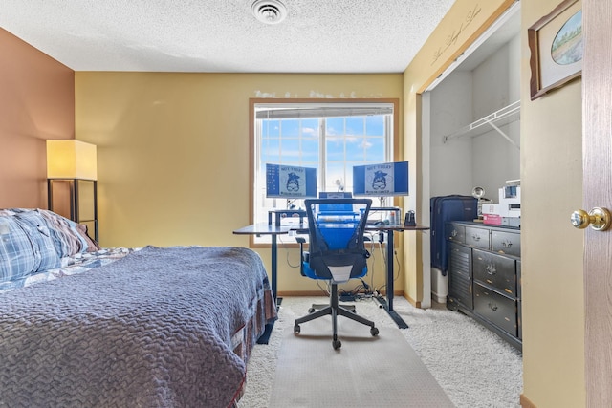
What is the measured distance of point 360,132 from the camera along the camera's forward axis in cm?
334

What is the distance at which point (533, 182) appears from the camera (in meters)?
1.40

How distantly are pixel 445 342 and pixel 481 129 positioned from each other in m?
2.03

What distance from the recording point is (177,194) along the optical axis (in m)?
3.14

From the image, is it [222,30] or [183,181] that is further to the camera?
[183,181]

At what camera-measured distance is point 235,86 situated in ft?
10.3

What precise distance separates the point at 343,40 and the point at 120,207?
285 cm

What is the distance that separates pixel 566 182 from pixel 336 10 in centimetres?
187

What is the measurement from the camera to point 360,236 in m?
2.19

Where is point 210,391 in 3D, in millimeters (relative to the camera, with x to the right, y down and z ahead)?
(-272, 537, 816)

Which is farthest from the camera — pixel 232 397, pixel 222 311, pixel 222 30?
pixel 222 30

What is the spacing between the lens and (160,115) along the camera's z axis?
10.2 feet

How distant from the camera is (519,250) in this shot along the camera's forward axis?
1925 millimetres

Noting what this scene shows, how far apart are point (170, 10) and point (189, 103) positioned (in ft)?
3.61

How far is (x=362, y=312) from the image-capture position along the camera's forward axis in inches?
106

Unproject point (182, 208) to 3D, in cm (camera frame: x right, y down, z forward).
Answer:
(-137, 5, 314)

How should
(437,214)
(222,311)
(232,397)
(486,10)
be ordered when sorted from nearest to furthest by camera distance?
(232,397) < (222,311) < (486,10) < (437,214)

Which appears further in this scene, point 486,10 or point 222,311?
point 486,10

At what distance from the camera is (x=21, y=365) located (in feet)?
2.53

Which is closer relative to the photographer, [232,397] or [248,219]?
[232,397]

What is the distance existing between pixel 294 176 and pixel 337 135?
0.87m

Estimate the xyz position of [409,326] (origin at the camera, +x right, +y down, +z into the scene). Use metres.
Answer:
(0.88, 1.03, 2.40)

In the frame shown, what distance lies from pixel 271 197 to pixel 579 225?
7.61 feet
